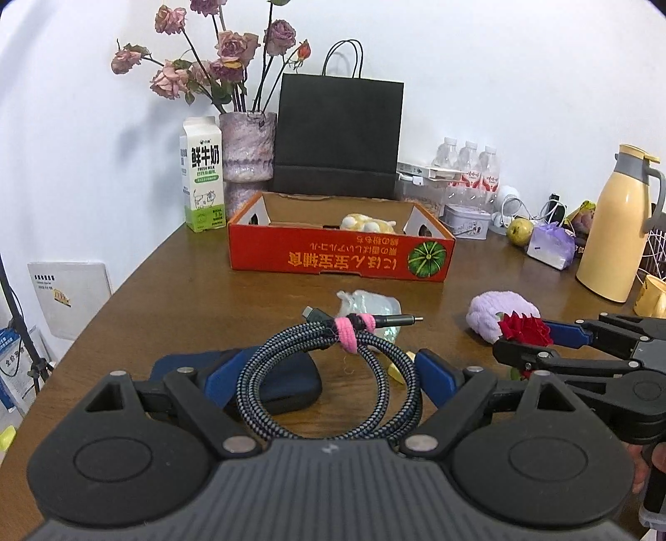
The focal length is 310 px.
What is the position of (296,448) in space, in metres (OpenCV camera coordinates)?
(-0.007, 0.036, 0.058)

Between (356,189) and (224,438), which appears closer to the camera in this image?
(224,438)

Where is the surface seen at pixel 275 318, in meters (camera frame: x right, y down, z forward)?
(-0.063, 0.046, 0.347)

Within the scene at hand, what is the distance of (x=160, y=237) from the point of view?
0.758 m

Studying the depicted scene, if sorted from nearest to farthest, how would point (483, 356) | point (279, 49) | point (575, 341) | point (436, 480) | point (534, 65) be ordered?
1. point (436, 480)
2. point (575, 341)
3. point (483, 356)
4. point (279, 49)
5. point (534, 65)

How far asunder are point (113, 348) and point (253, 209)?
343mm

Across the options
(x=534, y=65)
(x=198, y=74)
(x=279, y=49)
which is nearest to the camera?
(x=279, y=49)

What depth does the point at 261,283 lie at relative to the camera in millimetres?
417

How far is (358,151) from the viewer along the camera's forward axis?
0.597 metres

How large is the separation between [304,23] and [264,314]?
2.186ft

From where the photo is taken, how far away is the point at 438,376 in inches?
4.62

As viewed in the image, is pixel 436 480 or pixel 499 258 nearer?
pixel 436 480

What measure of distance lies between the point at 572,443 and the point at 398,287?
1.275ft

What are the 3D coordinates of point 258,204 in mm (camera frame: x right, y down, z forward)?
(-139, -140, 570)

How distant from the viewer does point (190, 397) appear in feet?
0.252

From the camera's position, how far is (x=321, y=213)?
0.632 m

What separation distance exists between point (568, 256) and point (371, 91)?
556 mm

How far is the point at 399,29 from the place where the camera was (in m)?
0.559

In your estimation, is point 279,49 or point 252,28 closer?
point 279,49

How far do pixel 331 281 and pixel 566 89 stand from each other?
0.943m

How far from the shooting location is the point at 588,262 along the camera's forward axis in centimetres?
47.3

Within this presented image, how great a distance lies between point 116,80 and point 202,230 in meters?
0.522

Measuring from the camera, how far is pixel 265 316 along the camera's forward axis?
0.348 meters
